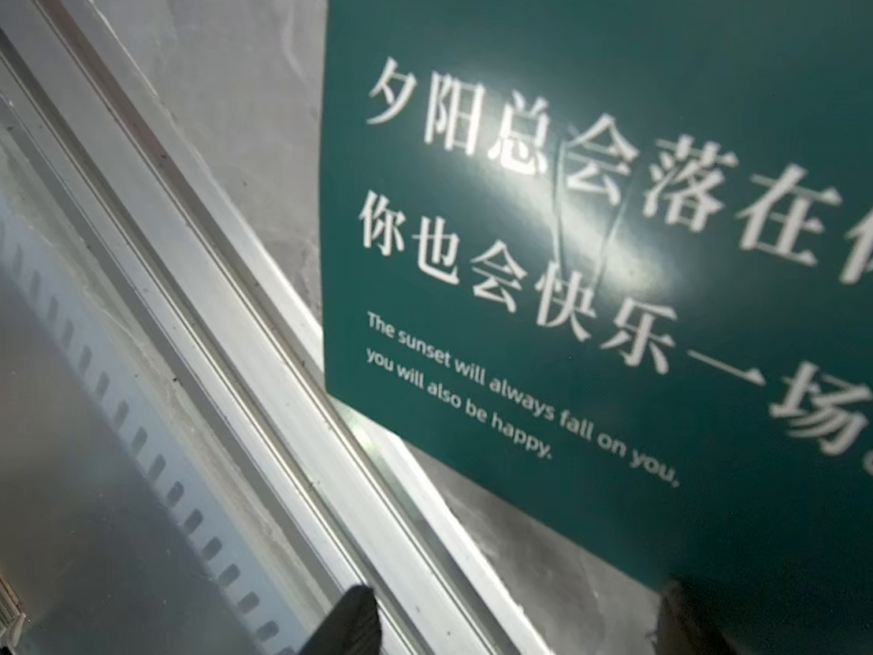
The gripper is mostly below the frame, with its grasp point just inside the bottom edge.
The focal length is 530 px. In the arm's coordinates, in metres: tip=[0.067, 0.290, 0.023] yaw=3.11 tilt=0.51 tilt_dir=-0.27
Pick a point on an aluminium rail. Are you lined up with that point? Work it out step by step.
Aluminium rail: pixel (183, 342)
Going straight down, the gripper lands at: (553, 558)
Offset right in the image ~ -0.120 m
Offset up in the image ~ 0.019 m
Image right, in the arm's axes = (cos(yaw), sin(yaw)) = (cos(3.11), sin(3.11)) = (-1.000, 0.032)
Image up, in the arm's axes = (-sin(yaw), cos(yaw)) = (-0.032, -1.000)
Move = offset right * image right + offset up * image up = -0.120 * (-1.000, 0.032) + 0.019 * (-0.032, -1.000) = (0.119, -0.023) m
New position = tip + move = (0.067, 0.290) + (0.119, -0.023) = (0.186, 0.267) m
Length of the move = sqrt(0.119**2 + (-0.023)**2) = 0.121 m
Lined up (within 0.02 m)? 0.121 >= 0.02, so no
